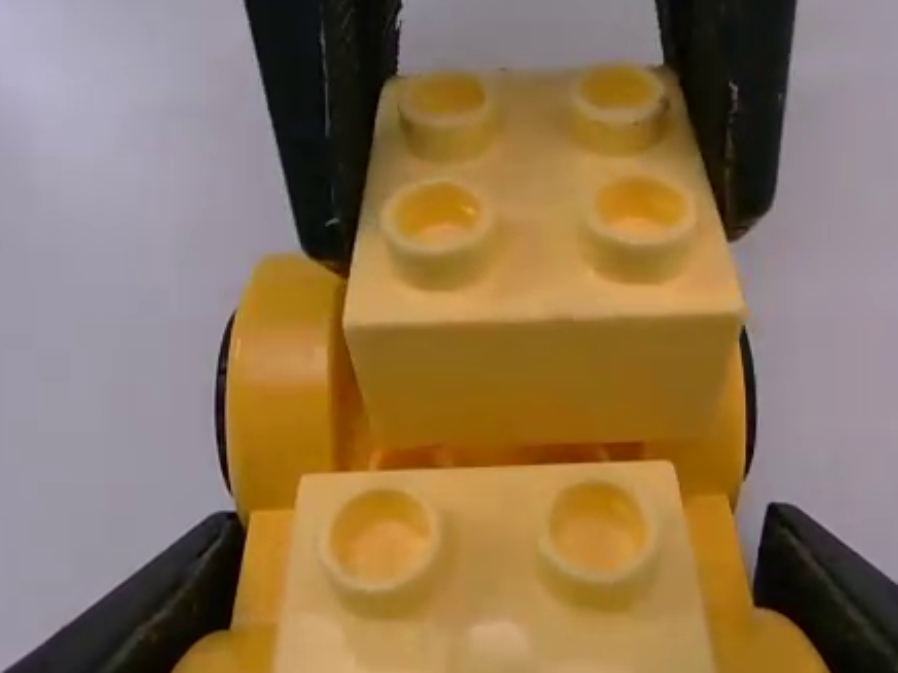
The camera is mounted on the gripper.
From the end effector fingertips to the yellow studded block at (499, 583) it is four centimetres.
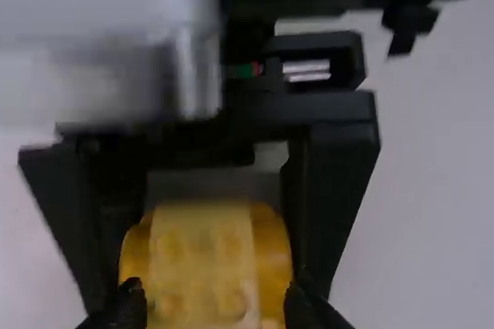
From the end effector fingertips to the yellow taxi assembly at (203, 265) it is one centimetre.
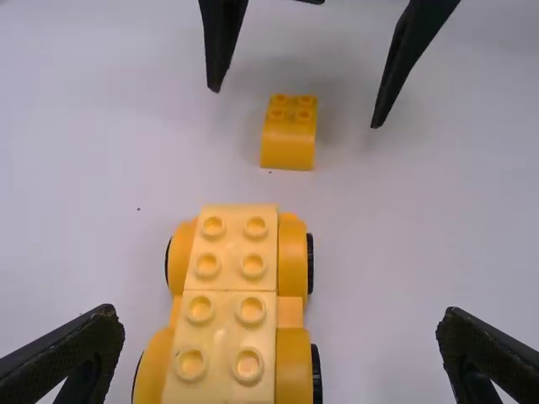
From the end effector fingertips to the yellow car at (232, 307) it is two centimetres.
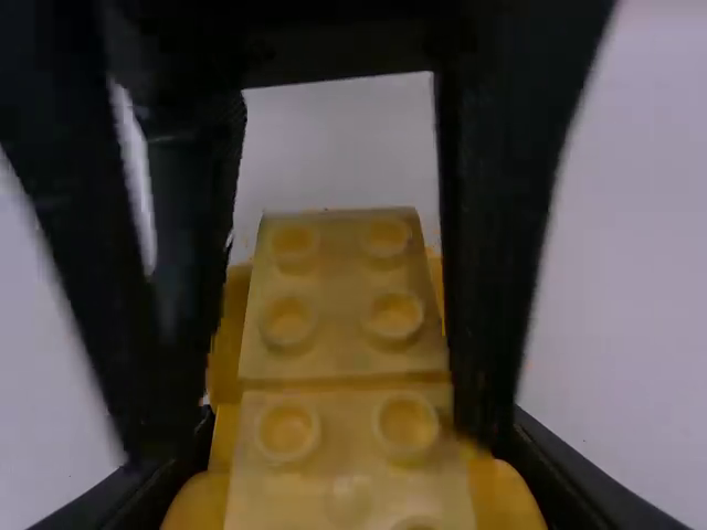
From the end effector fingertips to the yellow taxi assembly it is four centimetres.
